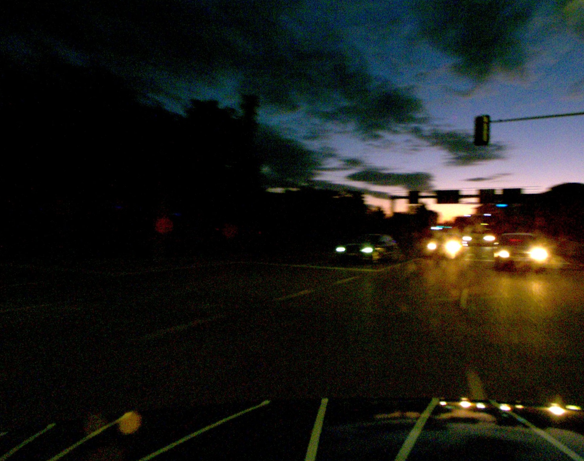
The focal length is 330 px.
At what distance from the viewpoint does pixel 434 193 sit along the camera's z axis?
51.1m

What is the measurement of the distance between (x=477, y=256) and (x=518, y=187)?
34.1 metres

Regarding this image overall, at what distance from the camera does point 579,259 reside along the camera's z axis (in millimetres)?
15673

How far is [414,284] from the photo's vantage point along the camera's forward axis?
9928 millimetres

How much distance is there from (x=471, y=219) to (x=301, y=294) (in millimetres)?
36285

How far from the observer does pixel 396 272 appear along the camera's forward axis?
42.3ft

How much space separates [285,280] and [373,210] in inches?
1545

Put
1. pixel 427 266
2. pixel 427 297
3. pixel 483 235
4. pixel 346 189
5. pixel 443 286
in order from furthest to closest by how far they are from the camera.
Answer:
pixel 346 189, pixel 483 235, pixel 427 266, pixel 443 286, pixel 427 297

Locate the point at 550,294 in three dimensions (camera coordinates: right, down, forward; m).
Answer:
(7.00, 1.71, 8.05)

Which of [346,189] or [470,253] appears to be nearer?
[470,253]

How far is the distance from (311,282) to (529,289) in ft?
21.1

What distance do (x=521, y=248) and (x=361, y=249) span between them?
656cm

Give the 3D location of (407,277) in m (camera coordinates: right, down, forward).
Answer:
(4.27, 1.69, 11.35)

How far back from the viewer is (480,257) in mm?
19376

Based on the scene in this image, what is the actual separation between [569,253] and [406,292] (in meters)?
17.2

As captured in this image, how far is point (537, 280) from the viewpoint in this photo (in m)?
10.2

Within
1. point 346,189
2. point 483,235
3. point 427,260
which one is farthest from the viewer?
point 346,189

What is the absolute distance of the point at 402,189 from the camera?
53.8 m

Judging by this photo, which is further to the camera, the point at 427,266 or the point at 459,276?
the point at 427,266

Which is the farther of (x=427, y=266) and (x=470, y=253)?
(x=470, y=253)

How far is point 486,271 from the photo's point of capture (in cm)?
1269

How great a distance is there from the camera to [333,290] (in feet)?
29.7

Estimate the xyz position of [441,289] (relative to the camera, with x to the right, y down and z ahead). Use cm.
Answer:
(439, 170, 902)
